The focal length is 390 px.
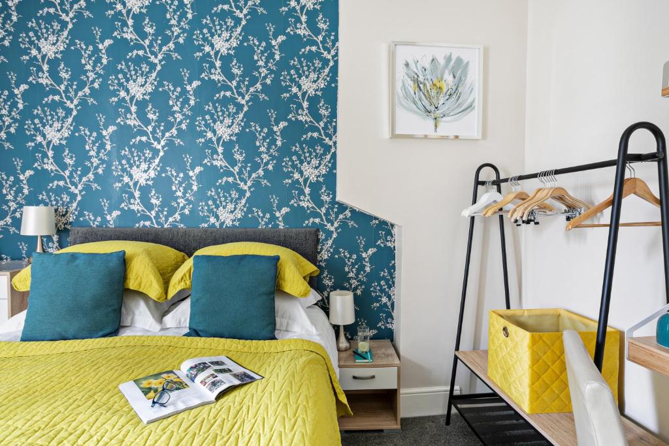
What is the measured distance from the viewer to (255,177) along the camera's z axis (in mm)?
2518

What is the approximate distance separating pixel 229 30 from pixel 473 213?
1.89 metres

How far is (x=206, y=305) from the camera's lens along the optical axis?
75.6 inches

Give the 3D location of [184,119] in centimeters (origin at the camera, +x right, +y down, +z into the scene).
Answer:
(-97, -67, 249)

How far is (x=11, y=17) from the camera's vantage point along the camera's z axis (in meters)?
2.47

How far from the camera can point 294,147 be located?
8.25 ft

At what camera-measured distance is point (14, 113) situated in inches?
98.1

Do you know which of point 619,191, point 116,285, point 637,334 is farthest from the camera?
point 116,285

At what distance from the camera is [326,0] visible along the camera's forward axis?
247cm

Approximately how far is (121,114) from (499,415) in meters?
2.90

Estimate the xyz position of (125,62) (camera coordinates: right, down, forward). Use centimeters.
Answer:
(-134, -103, 247)

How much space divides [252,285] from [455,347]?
4.22 ft

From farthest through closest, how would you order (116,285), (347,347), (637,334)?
(347,347)
(116,285)
(637,334)

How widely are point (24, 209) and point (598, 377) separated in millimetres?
2946

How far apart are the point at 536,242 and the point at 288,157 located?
1.62m

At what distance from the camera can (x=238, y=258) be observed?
6.63ft

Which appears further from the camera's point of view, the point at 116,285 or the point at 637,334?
the point at 116,285

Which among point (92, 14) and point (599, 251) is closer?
point (599, 251)

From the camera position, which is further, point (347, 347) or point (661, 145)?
point (347, 347)

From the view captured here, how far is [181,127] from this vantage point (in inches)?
98.2

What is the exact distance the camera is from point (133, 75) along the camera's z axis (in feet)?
8.11

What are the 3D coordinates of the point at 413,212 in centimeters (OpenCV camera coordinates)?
(49, -7, 241)

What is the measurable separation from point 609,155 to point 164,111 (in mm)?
2485
